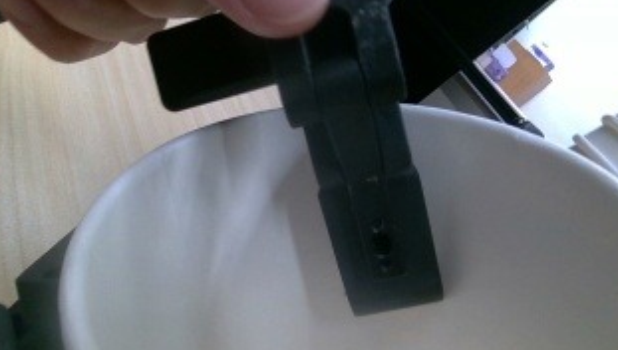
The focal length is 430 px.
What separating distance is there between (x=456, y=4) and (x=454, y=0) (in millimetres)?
13

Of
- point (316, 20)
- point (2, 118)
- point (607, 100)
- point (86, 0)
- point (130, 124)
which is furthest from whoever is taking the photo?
point (607, 100)

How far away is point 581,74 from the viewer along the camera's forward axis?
4.056 meters

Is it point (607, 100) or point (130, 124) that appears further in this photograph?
point (607, 100)

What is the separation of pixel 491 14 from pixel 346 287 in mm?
1357

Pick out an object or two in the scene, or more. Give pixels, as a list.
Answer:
- cup [378,343]

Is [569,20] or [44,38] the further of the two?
[569,20]

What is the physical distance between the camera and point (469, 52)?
52.08 inches

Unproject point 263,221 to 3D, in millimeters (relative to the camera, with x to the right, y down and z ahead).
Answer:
(-10, 10, 91)

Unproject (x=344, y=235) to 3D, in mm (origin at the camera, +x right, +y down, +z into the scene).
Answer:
(7, 12, 84)

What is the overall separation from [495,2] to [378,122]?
134.0 cm

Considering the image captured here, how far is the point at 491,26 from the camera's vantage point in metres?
1.255

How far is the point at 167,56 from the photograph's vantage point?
11.7 cm

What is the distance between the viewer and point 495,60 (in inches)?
79.90

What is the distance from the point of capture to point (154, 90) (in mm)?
258

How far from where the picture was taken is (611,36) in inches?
156.19

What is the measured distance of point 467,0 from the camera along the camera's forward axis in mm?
1288
